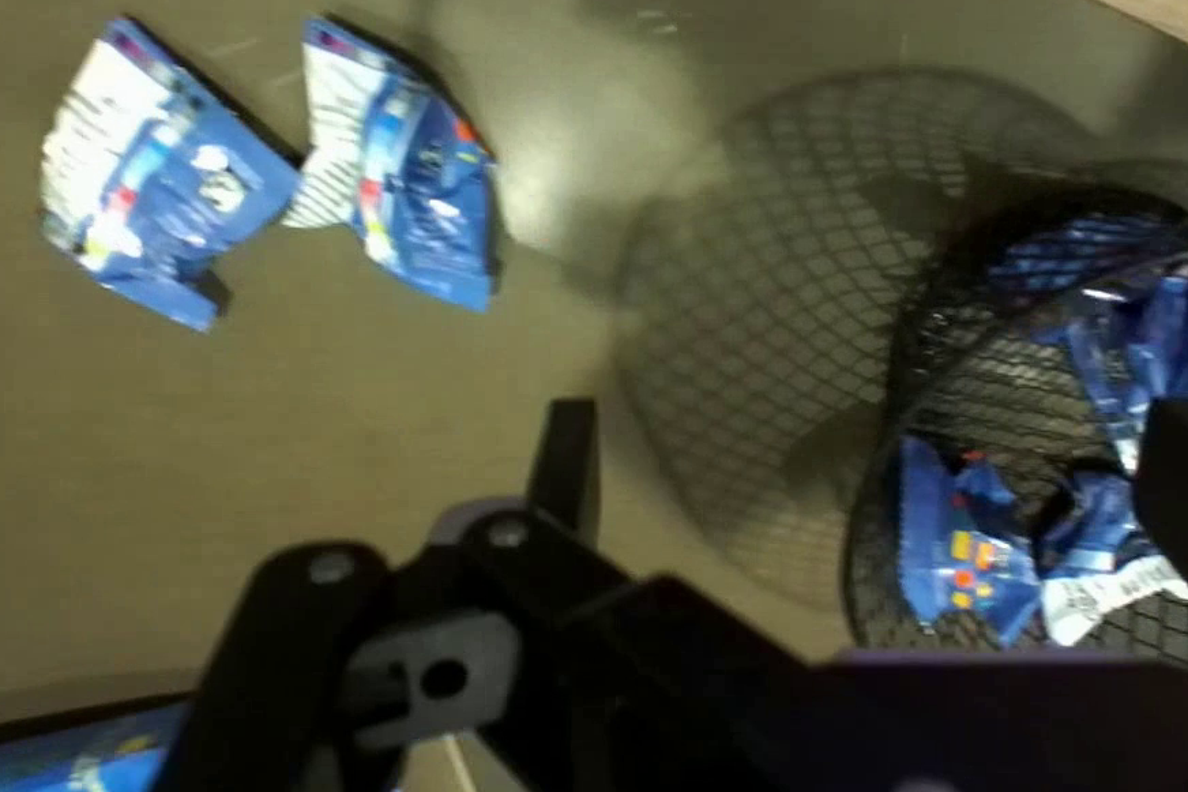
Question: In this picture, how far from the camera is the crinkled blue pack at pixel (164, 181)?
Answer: Close to 29.8 centimetres.

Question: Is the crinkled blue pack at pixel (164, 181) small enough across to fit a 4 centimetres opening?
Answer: No

